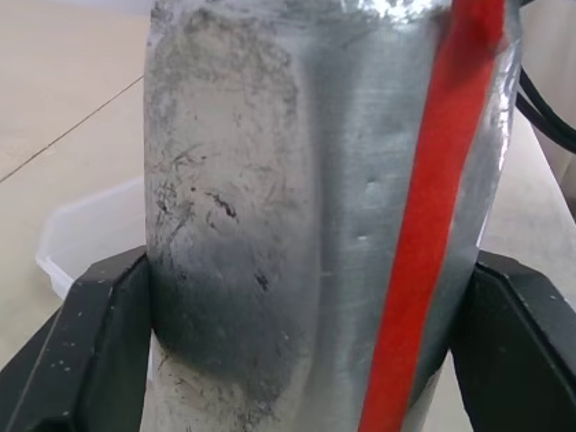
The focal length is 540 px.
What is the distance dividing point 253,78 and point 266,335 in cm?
3.5

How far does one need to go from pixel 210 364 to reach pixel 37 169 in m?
0.298

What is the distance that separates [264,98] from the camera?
0.065 meters

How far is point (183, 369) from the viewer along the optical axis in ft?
0.290

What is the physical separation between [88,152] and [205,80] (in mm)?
320

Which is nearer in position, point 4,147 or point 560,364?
point 560,364

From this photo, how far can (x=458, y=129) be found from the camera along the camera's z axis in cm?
6.6

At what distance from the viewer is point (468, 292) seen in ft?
0.282

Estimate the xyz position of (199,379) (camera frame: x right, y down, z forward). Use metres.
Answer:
(-0.014, 0.026, 0.086)

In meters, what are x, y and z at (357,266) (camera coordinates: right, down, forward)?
(0.009, 0.006, 0.069)

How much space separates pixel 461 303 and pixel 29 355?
62 millimetres

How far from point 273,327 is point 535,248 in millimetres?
284

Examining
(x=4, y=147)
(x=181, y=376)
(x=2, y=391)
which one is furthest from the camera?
(x=4, y=147)

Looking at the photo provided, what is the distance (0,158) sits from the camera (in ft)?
1.096

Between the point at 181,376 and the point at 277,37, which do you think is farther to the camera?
the point at 181,376

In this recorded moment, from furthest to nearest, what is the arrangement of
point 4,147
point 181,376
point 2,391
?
1. point 4,147
2. point 181,376
3. point 2,391

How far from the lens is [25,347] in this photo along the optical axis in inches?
2.58

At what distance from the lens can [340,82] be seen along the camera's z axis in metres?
0.062

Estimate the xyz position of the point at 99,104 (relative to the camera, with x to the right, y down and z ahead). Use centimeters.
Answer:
(-15.1, -8.9, 42.3)

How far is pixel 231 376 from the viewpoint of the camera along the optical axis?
0.267 ft

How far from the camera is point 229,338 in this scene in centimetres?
7.9

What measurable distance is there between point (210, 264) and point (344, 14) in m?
0.037
